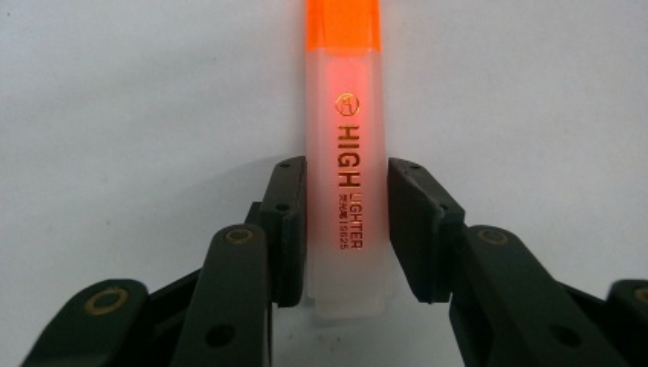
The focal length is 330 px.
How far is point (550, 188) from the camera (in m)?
0.119
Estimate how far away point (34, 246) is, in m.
0.103
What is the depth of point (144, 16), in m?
0.111
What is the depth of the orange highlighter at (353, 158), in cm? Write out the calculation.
Physical size ≈ 2.2 cm
Edge pixels: (308, 159), (384, 158)
Apparent size = √((384 - 308)² + (159 - 158)²) = 76 px
Distance from the camera = focal length × physical size / apparent size = 330 × 2.2 / 76 = 9.6 cm
